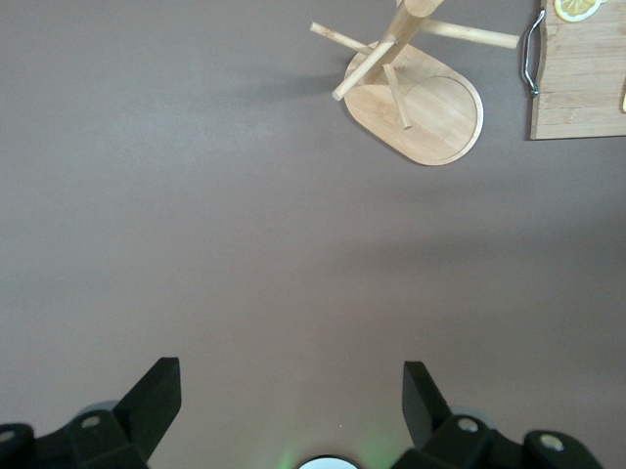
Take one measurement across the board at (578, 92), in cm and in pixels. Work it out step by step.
Actual span ≈ 15.5 cm
Endpoints: (578, 22), (578, 137)
Span in the image = 137 − 22 = 115 px
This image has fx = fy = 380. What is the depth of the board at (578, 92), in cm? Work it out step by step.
Depth = focal length × actual span ÷ span in the image = 380 × 15.5 ÷ 115 = 51.2 cm
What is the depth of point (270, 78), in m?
0.554
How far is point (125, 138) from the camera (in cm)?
57.4
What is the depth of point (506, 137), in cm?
57.1
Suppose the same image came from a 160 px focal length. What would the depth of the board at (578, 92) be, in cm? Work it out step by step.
Depth = focal length × actual span ÷ span in the image = 160 × 15.5 ÷ 115 = 21.6 cm
